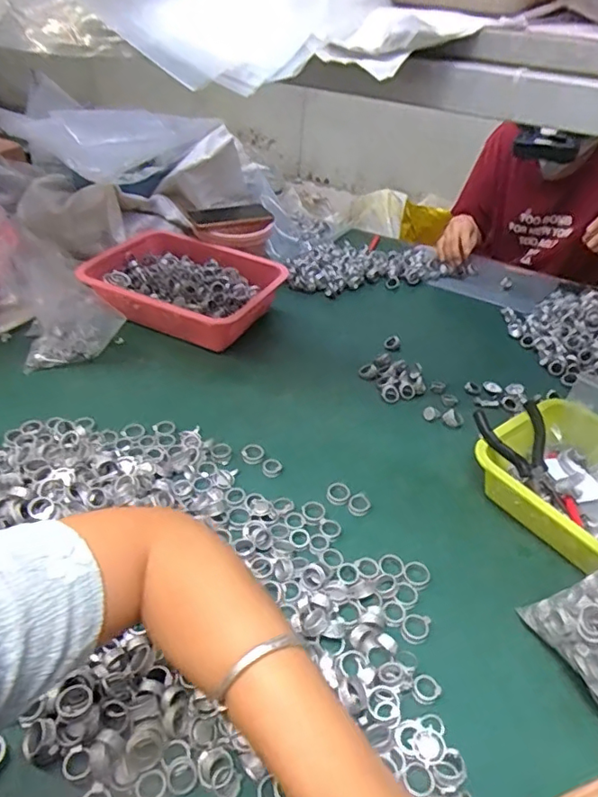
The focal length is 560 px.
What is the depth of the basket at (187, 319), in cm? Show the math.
Edges: (86, 261), (256, 322)
True size ≈ 31.2 cm
Size in pixels = √((256 - 86)² + (322 - 261)²) = 181 px
Distance from the camera = focal length · true size / size in pixels = 560 · 31.2 / 181 = 96.5 cm
